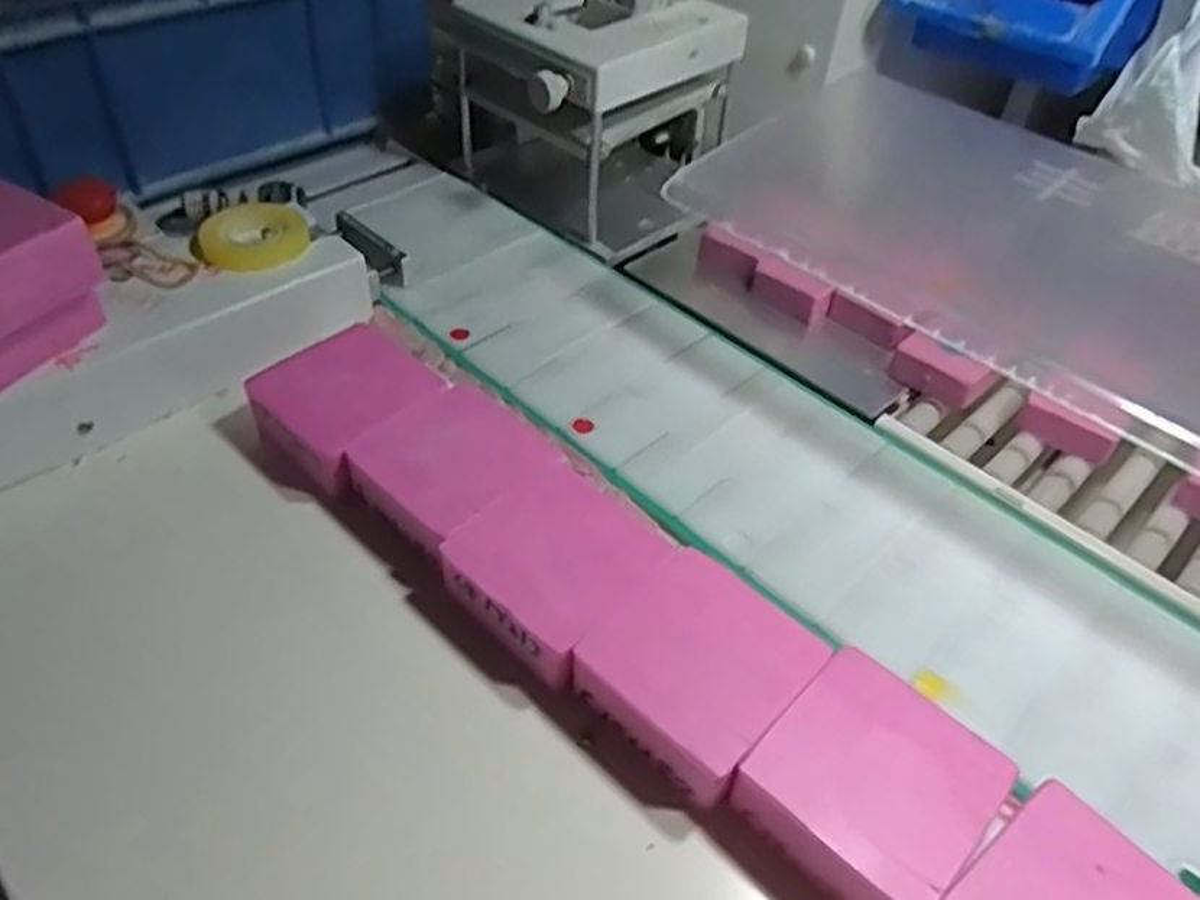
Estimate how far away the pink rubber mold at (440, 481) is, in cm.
38.7
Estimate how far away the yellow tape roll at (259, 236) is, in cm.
45.7
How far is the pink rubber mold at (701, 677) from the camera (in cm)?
32.3
